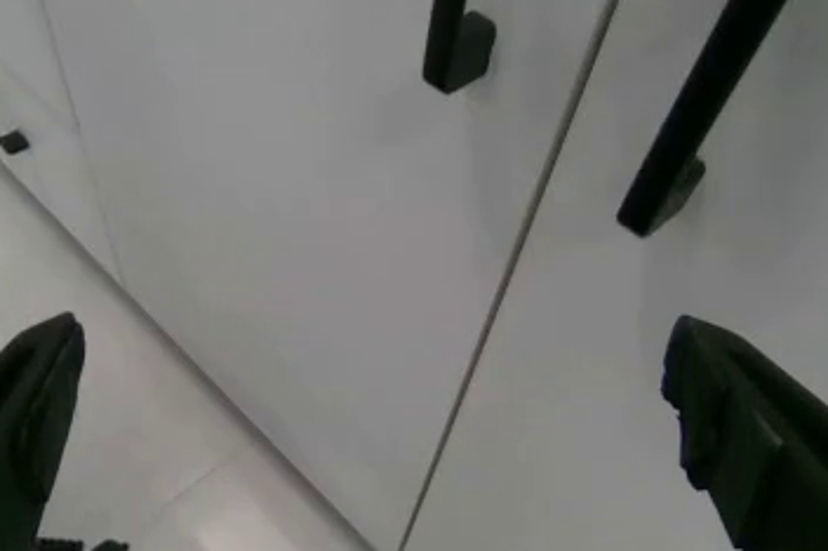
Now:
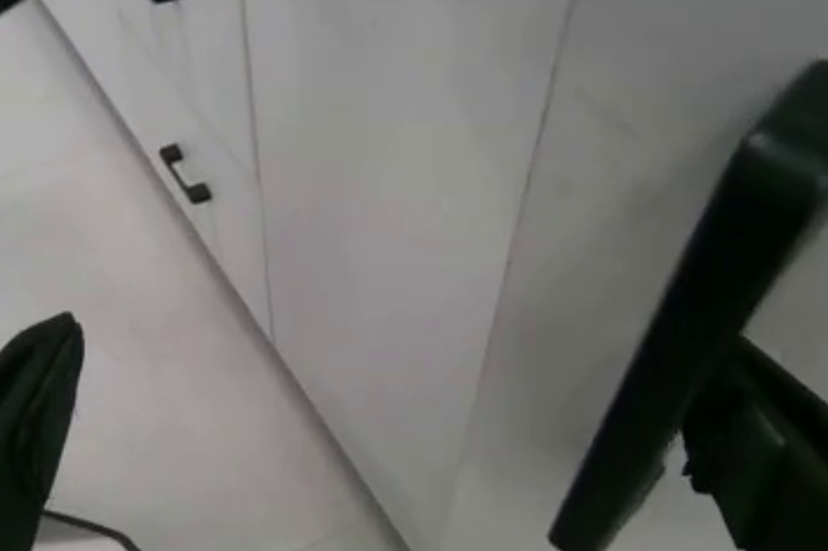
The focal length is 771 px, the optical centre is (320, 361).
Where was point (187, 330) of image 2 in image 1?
[29, 284]
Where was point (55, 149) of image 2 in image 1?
out of view
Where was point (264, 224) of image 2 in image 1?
[93, 169]
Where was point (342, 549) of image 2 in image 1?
[231, 476]
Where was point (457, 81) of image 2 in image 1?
[273, 26]
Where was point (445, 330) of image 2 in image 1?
[299, 268]
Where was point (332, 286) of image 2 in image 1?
[177, 229]
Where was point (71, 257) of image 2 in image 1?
out of view
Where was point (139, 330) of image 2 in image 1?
out of view
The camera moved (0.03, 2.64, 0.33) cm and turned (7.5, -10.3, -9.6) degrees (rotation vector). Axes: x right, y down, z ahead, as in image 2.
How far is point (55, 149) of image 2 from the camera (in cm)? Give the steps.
In image 1: out of view, so can't triangulate
Depth ≈ 116.9 cm
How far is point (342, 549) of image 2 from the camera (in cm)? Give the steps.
In image 1: (231, 476)
Lens distortion: small
Without the rotation = (231, 476) rotated by (-7.5, 10.3, 9.6) degrees = (342, 575)
Disparity in y = 575 − 549 = 26 px
Pixels from centre = 575 − 361 = 214 px
Depth = (focal length × move down − pixels from centre × move ahead) ÷ disparity = (771 × 2.64 − 214 × 0.33) ÷ 26 = (2035.44 − 70.62) ÷ 26 = 1964.82 ÷ 26 = 75.6 cm
